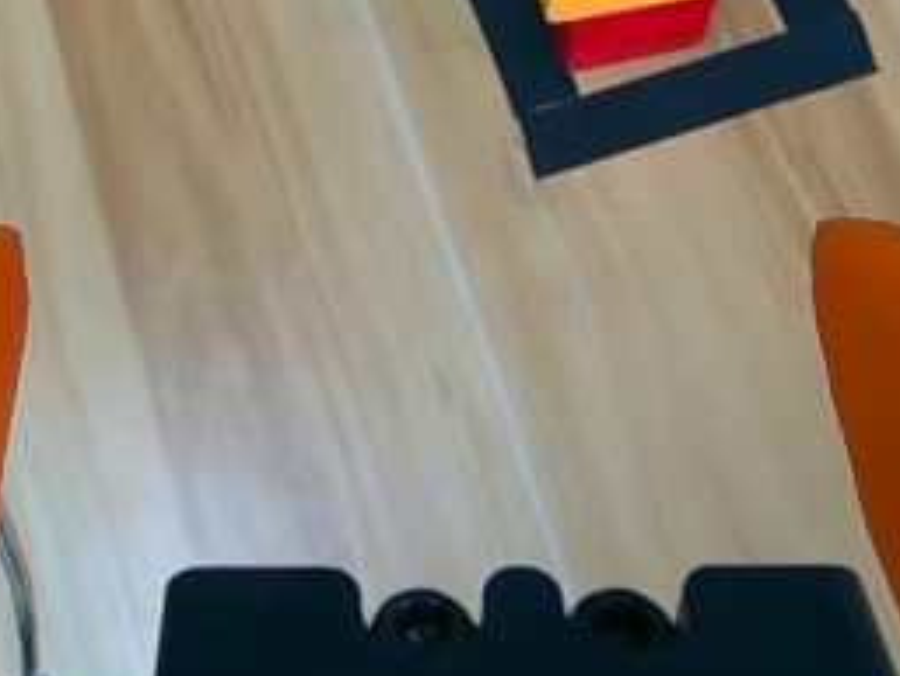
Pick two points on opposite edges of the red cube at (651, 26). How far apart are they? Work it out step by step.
True size ≈ 4.3 cm
Edge pixels: (566, 58), (717, 2)
Size in the image = sqrt((717 - 566)^2 + (58 - 2)^2) = 161 px
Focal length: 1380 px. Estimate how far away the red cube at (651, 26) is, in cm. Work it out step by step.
Distance from the camera = focal length * true size / size in the image = 1380 * 4.3 / 161 = 36.9 cm
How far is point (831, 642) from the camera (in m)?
0.078
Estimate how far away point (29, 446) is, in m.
0.373
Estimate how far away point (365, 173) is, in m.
0.390
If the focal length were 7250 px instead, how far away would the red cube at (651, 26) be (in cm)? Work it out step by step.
Distance from the camera = focal length * true size / size in the image = 7250 * 4.3 / 161 = 193.6 cm
